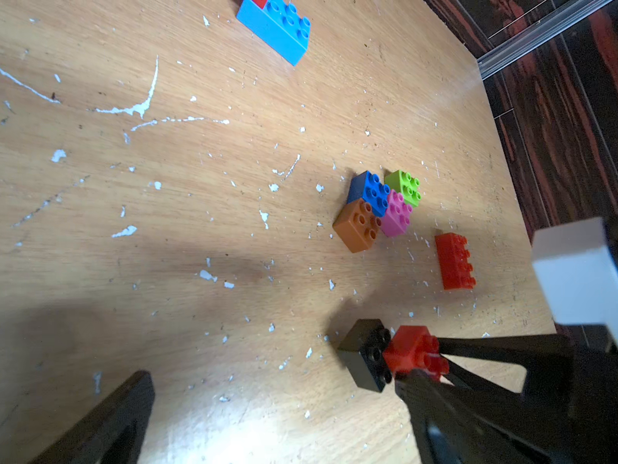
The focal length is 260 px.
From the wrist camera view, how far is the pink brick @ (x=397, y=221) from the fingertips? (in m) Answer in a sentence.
From the end effector fingertips to the pink brick @ (x=397, y=221) it is 0.209 meters.
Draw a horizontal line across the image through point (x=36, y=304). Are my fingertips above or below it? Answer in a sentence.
The fingertips appear below point (x=36, y=304) in the image.
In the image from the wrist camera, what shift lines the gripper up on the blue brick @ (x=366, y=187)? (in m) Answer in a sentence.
Relative to where the gripper currently aims, the blue brick @ (x=366, y=187) lies 0.086 meters to the right and 0.016 meters up.
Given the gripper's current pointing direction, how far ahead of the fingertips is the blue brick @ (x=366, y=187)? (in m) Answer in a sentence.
In the gripper's forward direction, the gap from the tips to the blue brick @ (x=366, y=187) measures 0.168 meters.
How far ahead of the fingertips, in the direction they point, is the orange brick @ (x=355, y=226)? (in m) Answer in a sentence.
Looking down the gripper's axis, the fingertips are behind the orange brick @ (x=355, y=226) by 0.135 meters.
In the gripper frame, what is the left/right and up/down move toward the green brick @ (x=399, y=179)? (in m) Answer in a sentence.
The planar move that aligns the end effector with the green brick @ (x=399, y=179) is 0.136 meters to the right and 0.012 meters up.
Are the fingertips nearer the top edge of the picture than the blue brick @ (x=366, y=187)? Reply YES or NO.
NO.
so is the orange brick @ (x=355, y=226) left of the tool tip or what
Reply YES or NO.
NO.
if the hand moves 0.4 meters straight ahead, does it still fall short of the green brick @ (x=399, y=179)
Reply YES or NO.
NO.
